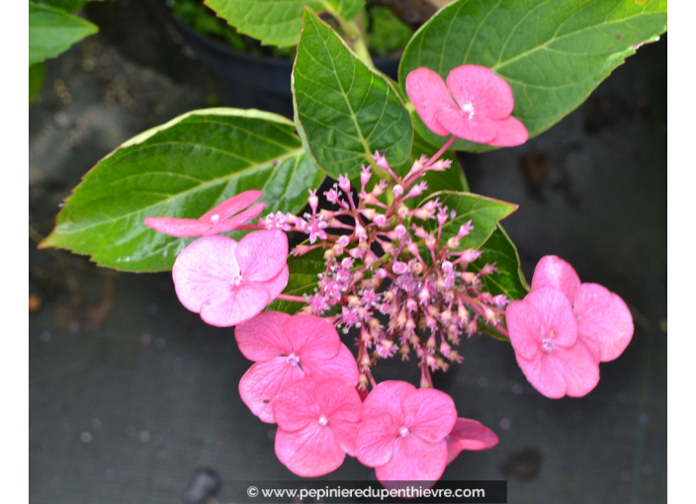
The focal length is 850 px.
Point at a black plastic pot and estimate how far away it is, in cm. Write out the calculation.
Position in the image: (254, 73)
Opposite edges: (185, 42), (394, 79)
Apparent span = √((394 − 185)² + (79 − 42)²) = 212 px
Real span ≈ 11.9 cm
Distance = focal length × real span / apparent span = 850 × 11.9 / 212 = 47.7 cm
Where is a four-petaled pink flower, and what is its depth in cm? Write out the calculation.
Position in the image: (289, 356)
Opposite edges: (239, 381), (340, 341)
Apparent span = √((340 − 239)² + (381 − 341)²) = 109 px
Real span ≈ 3.7 cm
Distance = focal length × real span / apparent span = 850 × 3.7 / 109 = 28.9 cm
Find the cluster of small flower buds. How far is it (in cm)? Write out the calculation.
Position in the image: (394, 269)
Opposite edges: (331, 188), (462, 360)
Apparent span = √((462 − 331)² + (360 − 188)²) = 216 px
Real span ≈ 7.5 cm
Distance = focal length × real span / apparent span = 850 × 7.5 / 216 = 29.5 cm
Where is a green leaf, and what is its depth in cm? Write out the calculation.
Position in the image: (182, 184)
Opposite edges: (42, 243), (297, 136)
Apparent span = √((297 − 42)² + (243 − 136)²) = 277 px
Real span ≈ 11.7 cm
Distance = focal length × real span / apparent span = 850 × 11.7 / 277 = 35.9 cm
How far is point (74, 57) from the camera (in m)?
0.603
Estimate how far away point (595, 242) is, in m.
0.581
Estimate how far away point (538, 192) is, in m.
0.590
